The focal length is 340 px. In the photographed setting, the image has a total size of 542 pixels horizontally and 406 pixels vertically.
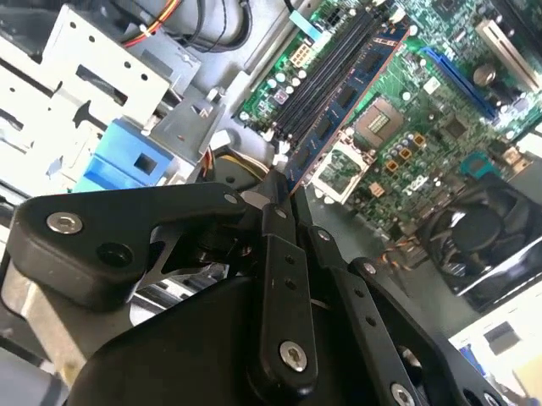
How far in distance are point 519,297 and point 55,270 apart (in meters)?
0.300

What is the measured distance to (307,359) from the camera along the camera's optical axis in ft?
0.209

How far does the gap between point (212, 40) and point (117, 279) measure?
1.001ft

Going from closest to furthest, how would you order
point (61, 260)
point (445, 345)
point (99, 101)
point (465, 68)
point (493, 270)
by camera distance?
point (61, 260) < point (445, 345) < point (99, 101) < point (493, 270) < point (465, 68)

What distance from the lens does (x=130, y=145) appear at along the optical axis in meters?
0.192

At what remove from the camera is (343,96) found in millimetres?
145

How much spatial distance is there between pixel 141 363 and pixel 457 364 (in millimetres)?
76

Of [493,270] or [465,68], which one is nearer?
[493,270]

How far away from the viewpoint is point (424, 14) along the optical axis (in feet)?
0.969

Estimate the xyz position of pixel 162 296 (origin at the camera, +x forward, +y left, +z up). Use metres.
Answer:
(0.251, 0.081, -0.071)

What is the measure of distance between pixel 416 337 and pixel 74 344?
83 millimetres

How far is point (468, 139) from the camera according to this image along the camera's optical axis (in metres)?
0.352

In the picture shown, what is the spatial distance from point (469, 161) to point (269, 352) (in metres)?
0.373

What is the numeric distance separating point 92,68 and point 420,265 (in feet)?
1.101

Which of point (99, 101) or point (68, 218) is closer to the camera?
point (68, 218)

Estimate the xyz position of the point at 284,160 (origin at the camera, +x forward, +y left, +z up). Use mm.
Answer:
(370, -15, 47)

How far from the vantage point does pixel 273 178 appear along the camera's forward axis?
0.497ft

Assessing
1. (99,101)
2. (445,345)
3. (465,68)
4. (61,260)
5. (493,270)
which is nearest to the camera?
(61,260)

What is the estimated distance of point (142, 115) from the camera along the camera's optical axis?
0.630 feet

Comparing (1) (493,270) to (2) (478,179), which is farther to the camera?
(2) (478,179)

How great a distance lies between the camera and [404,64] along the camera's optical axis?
316mm

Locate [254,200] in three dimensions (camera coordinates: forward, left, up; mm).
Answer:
(130, 6, 1)

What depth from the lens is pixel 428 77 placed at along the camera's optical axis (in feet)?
1.054
